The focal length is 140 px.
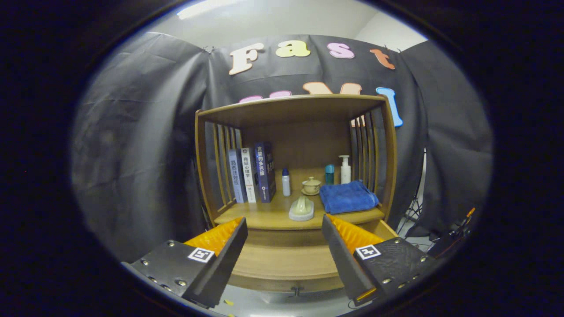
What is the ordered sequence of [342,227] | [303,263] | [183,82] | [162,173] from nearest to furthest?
[342,227] → [303,263] → [162,173] → [183,82]

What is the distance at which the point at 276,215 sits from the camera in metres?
0.43

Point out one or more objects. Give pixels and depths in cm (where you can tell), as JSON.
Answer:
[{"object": "lidded tea cup", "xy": [312, 186], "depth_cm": 57.2}, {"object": "small knob", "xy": [296, 290]}, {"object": "countertop", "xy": [264, 215], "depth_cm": 43.5}, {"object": "folded blue towel", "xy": [348, 197], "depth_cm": 40.6}, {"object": "wooden cabinet", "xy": [207, 167], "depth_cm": 39.1}, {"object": "small white bottle", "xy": [286, 182], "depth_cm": 59.8}]

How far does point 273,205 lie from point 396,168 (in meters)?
0.43

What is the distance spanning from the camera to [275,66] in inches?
27.32

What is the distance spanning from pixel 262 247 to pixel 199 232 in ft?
1.81

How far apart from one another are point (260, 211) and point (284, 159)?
1.033 ft

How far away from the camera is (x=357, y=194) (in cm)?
41.2

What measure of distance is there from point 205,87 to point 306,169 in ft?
3.00

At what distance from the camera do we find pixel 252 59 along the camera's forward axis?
27.64 inches

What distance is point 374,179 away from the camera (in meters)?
0.41

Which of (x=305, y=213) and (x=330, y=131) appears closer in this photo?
(x=305, y=213)

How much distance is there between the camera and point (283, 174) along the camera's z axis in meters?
0.60

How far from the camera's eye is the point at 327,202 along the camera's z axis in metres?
0.41

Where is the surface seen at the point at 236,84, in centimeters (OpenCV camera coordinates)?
(-30.0, -57.4, 73.8)

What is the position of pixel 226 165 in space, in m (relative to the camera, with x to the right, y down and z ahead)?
(-0.221, 0.006, 0.516)

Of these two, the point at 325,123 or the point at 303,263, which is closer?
the point at 303,263

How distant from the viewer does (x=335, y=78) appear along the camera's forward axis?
25.93 inches
